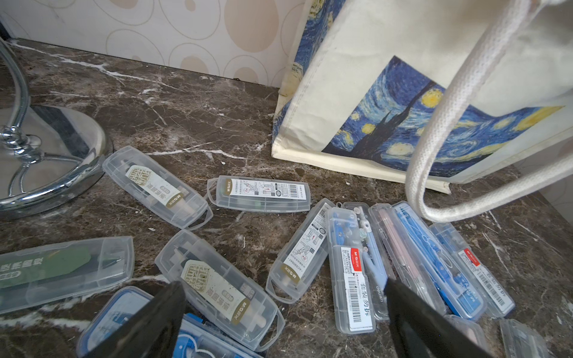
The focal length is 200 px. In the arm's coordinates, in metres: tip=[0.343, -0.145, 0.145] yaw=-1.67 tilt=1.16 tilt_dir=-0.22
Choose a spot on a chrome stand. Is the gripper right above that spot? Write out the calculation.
Chrome stand: at (54, 143)
Spot straight below the gripper: (250, 320)
Gap right in the image ≈ -0.242 m
Gap up in the image ≈ 0.154 m
Image right, in the arm's axes = (cos(yaw), sin(yaw)) = (cos(-1.67), sin(-1.67)) = (-0.099, -0.995)
Image up, in the arm's axes = (-sin(yaw), cos(yaw)) = (0.995, -0.099)
Move = gap right × image right + gap up × image up = -0.242 × (-0.099, -0.995) + 0.154 × (0.995, -0.099) = (0.177, 0.226) m
New position = tip + move = (0.343, -0.145) + (0.177, 0.226) = (0.520, 0.081) m
Distance to move = √(0.177² + 0.226²) = 0.287 m
Lined up (within 0.02 m)? 0.287 ≥ 0.02, so no
